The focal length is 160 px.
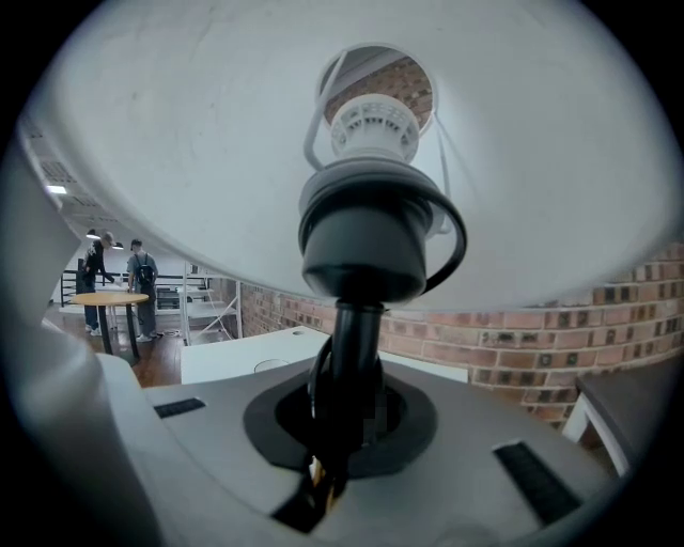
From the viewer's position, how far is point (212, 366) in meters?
0.363

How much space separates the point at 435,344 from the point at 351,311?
529 millimetres

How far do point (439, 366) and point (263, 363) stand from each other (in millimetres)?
504

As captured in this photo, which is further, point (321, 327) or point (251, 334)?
point (251, 334)

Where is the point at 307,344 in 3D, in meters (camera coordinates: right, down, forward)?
(-0.152, 0.313, 0.629)

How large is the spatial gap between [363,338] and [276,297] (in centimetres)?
115.7

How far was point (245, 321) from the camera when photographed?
1577 mm

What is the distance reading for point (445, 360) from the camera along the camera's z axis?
0.424 metres

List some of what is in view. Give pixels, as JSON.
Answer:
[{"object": "lamp", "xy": [368, 240]}]

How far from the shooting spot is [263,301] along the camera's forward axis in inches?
49.46

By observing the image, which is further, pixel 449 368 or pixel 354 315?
pixel 449 368

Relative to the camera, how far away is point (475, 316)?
38.4cm

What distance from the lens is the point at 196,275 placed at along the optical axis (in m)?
1.330

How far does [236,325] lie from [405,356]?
1922mm

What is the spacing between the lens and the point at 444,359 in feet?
1.401

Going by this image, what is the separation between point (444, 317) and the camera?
0.444 m

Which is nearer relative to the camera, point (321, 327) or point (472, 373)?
point (472, 373)

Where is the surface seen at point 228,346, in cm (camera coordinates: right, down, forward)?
(-45.1, 30.0, 51.3)
